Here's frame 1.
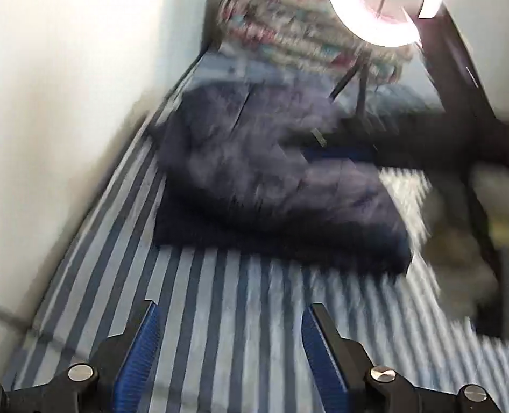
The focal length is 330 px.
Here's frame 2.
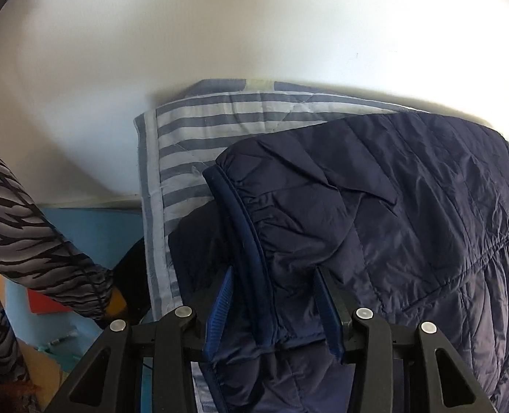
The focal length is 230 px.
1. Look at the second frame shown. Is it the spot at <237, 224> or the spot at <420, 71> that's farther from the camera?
The spot at <420, 71>, by depth.
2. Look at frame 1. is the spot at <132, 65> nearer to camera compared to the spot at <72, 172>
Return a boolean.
False
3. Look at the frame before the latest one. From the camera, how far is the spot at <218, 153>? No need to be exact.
That's 41 cm.
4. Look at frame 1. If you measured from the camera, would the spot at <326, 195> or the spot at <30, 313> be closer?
Pretty sure it's the spot at <30, 313>.
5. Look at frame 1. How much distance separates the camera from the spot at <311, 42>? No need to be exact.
Estimated at 109 cm.
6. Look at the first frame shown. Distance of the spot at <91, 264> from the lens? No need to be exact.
It's about 28 cm away.
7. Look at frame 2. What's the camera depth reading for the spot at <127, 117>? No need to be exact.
It's 22 cm away.
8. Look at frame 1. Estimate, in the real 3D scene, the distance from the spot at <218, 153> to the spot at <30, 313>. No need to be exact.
~29 cm
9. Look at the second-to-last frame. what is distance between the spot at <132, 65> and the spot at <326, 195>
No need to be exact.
Roughly 33 cm.
